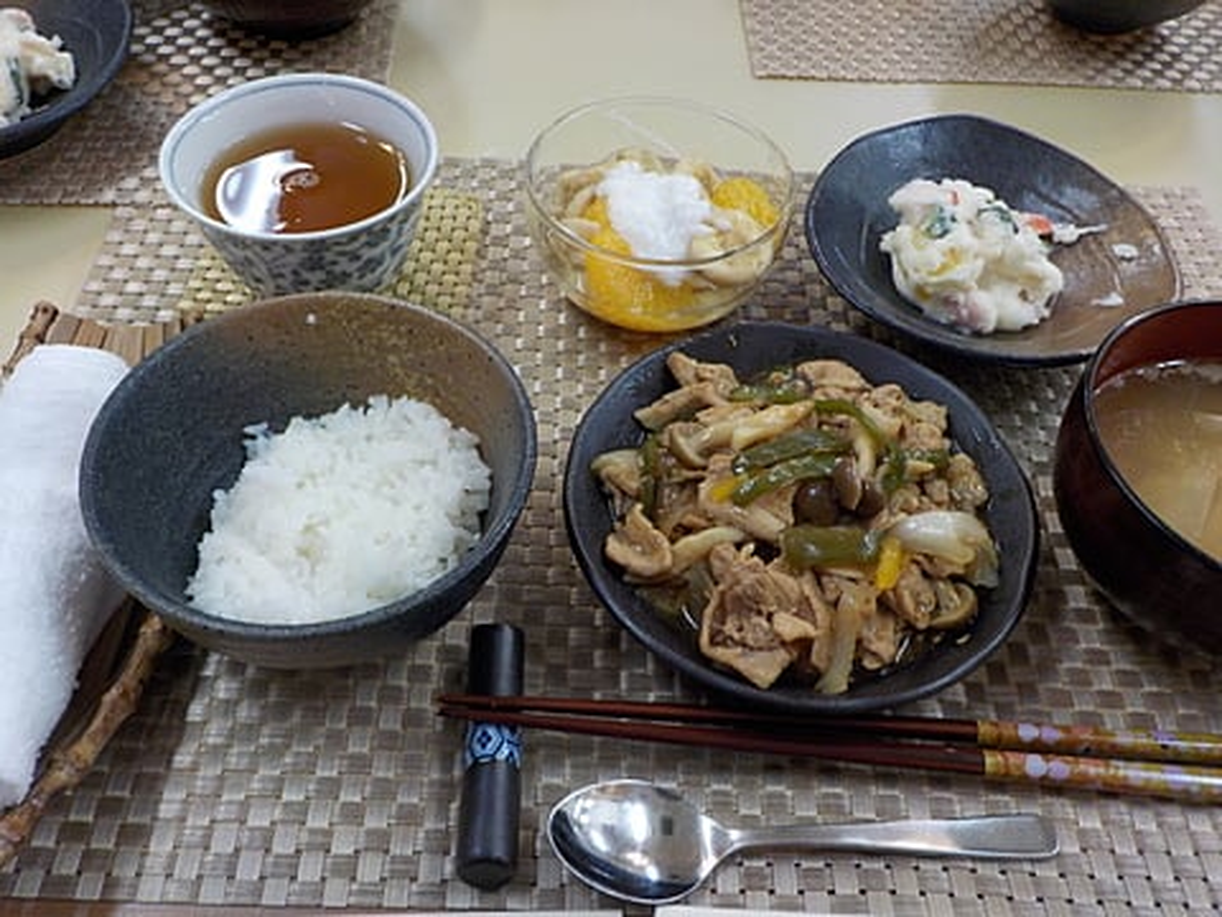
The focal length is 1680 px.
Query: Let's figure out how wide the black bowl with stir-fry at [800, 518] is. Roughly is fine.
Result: About 160 mm.
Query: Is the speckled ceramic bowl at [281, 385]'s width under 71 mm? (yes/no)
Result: No.
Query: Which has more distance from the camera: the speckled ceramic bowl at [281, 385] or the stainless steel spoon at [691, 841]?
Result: That would be the speckled ceramic bowl.
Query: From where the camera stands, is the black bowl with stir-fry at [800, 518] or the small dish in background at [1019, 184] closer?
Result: Going with the black bowl with stir-fry.
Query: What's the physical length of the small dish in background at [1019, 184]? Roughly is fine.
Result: close to 157 mm
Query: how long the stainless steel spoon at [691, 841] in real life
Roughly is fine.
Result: My estimate is 154 mm.
